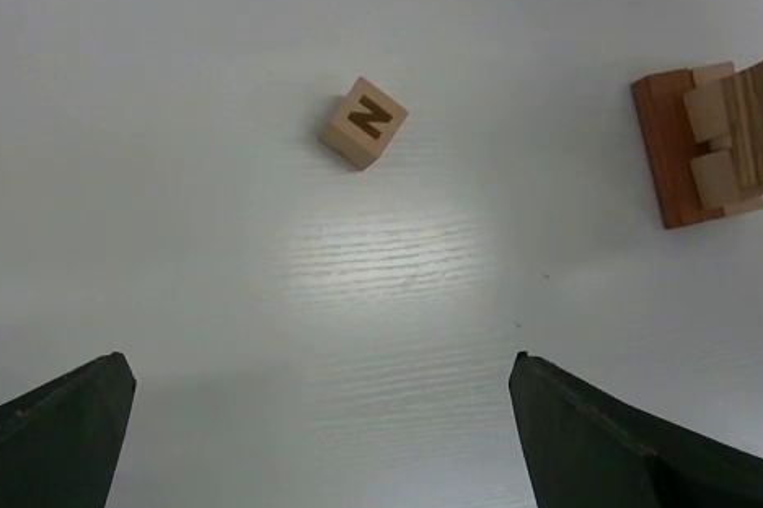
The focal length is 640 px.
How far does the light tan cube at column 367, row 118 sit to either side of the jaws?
Right by 0.018 meters.
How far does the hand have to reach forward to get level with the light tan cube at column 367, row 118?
0.181 meters.
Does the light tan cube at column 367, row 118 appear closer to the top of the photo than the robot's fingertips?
Yes.
